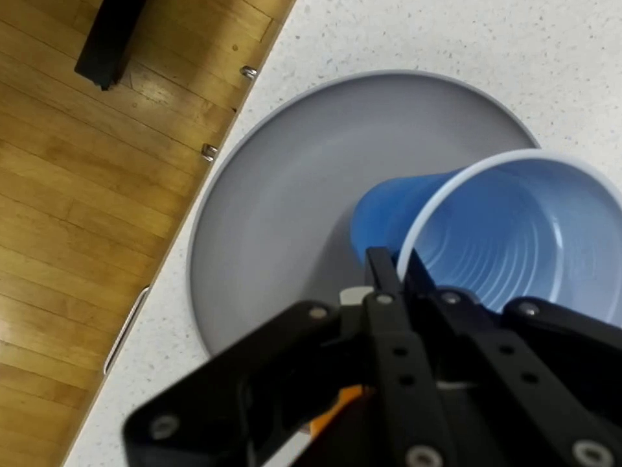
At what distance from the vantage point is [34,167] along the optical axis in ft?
3.495

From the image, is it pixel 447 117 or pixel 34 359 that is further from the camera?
pixel 34 359

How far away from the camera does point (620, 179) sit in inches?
14.00

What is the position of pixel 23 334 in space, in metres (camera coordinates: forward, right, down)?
(1.180, -0.720, 0.252)

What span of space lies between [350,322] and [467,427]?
0.044 meters

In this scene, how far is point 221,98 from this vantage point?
1096 millimetres

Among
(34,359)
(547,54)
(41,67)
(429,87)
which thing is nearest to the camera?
(429,87)

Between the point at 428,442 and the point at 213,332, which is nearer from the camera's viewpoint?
the point at 428,442

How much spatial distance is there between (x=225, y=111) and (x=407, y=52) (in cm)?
86.8

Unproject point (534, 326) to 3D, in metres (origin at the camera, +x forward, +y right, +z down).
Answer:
(0.118, 0.055, 0.023)

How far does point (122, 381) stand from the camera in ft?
1.069

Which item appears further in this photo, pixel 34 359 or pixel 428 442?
pixel 34 359

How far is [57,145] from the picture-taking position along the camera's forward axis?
3.478 feet

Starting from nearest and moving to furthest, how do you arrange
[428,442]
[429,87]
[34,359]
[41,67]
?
[428,442] → [429,87] → [41,67] → [34,359]

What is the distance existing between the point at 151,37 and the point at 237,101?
0.745ft

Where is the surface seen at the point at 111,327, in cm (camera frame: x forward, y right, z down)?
(121.6, -51.5, 24.1)

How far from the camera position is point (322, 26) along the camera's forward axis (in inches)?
11.14

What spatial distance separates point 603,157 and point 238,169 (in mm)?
265

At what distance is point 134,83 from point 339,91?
90.5 centimetres

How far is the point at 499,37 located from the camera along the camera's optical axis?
0.306 metres

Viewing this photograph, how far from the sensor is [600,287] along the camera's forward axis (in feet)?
0.606

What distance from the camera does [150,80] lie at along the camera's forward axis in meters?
1.055

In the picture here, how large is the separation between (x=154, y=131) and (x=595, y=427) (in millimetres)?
1125
